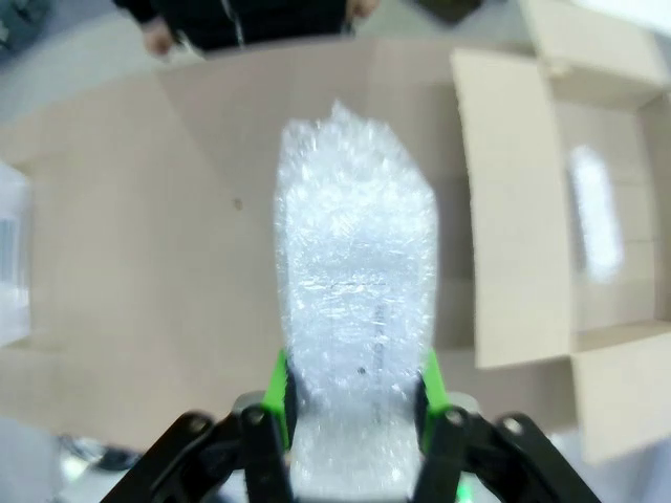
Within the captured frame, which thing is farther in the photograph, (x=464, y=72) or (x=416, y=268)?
(x=464, y=72)

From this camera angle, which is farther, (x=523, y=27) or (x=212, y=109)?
(x=523, y=27)

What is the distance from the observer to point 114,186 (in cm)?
50.7

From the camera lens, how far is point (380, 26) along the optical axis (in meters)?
1.375

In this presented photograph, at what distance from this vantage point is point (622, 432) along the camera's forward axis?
31.5 centimetres

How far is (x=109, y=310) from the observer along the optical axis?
0.501 meters

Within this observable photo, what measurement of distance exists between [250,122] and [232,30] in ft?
0.597

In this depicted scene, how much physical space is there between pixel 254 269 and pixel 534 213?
34.4cm

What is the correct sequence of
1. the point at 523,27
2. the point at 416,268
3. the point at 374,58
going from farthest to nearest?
the point at 523,27, the point at 374,58, the point at 416,268

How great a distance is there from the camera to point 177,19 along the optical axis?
0.504m

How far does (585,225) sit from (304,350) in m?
0.485

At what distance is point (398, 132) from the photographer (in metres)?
0.484

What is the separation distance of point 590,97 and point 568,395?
44.1 centimetres

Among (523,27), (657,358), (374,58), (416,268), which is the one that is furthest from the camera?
(523,27)

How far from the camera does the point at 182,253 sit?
49.6 cm

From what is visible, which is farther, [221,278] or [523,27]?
[523,27]

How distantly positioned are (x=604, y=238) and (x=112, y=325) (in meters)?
0.732

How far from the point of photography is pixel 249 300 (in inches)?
19.21

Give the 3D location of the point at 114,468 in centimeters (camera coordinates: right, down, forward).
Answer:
(-44.8, 42.4, 59.9)

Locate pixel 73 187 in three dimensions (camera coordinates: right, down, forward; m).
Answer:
(-0.428, -0.120, 0.513)

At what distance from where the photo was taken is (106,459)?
23.85 inches

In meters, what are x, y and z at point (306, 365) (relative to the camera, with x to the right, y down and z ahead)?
(-0.010, 0.036, 0.126)

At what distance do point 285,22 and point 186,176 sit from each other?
29.0 centimetres
